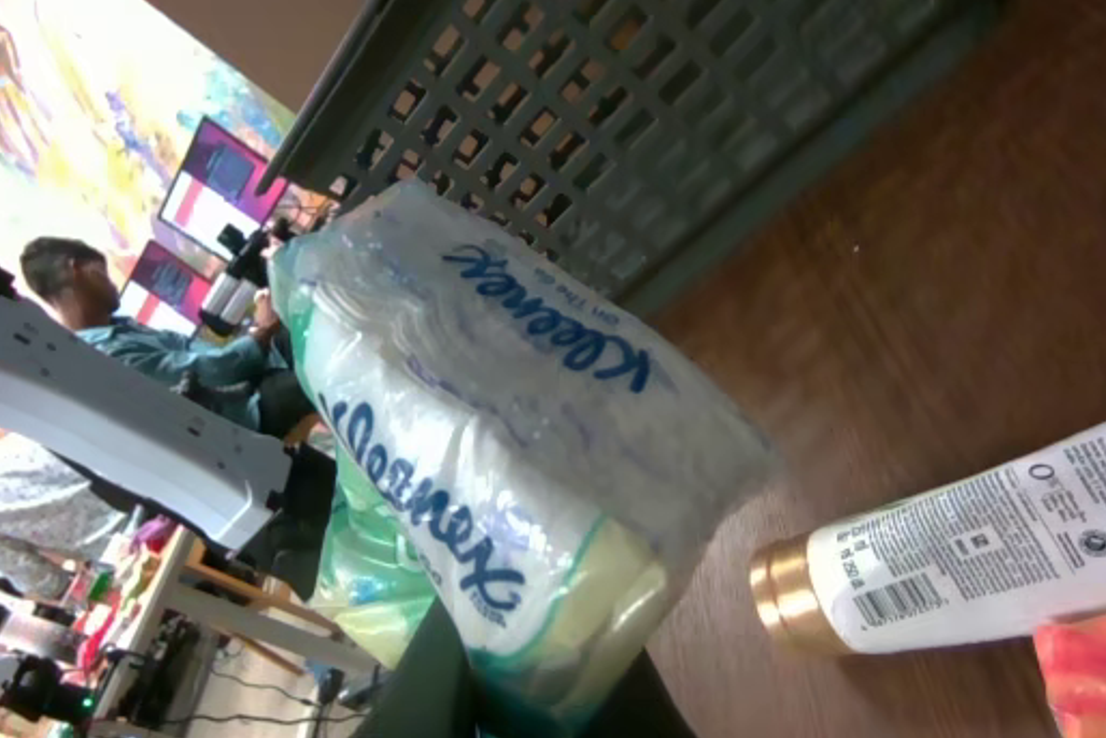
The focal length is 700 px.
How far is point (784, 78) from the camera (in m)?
0.407
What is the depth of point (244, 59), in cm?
75.3
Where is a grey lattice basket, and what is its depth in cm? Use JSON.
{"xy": [523, 119], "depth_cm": 40.6}
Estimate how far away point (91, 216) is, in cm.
256.9
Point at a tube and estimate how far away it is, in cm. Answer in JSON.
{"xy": [1059, 538], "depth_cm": 21.5}
